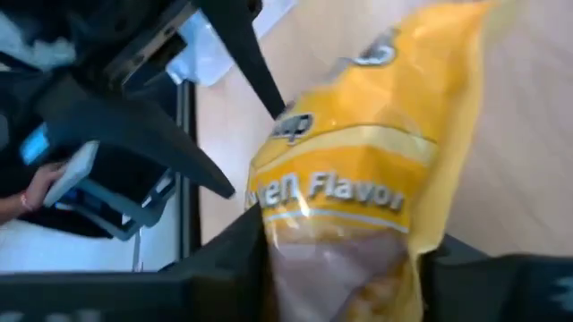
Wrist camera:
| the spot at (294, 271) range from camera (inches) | 3 |
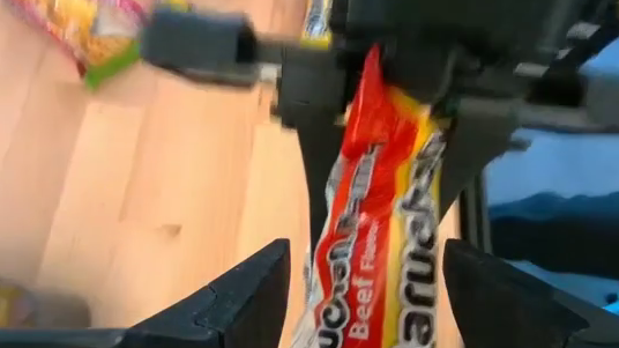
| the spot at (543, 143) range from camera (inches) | 52 |
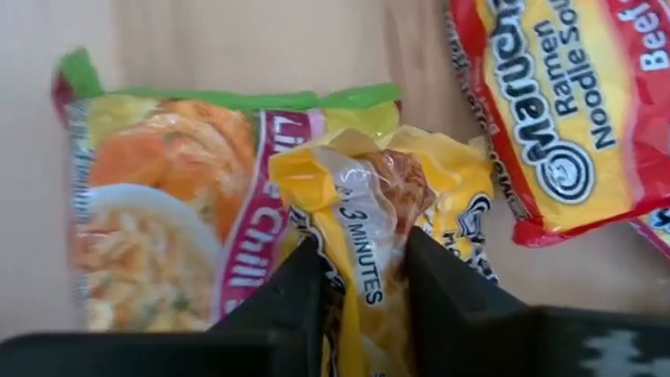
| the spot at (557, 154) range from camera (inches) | 6 |
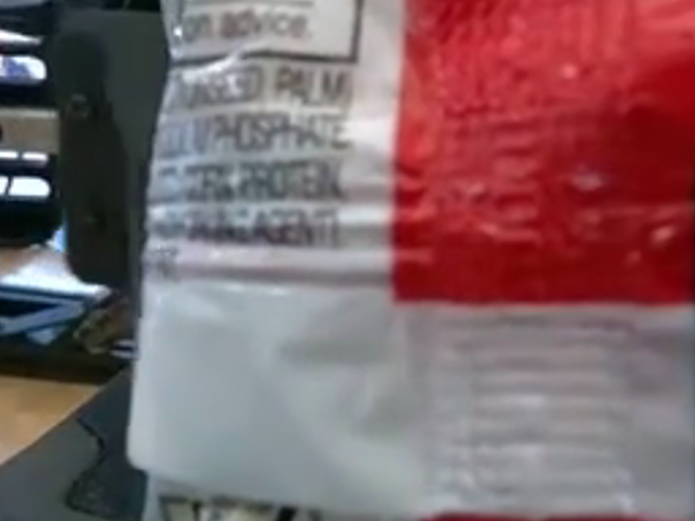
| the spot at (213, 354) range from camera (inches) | 2 |
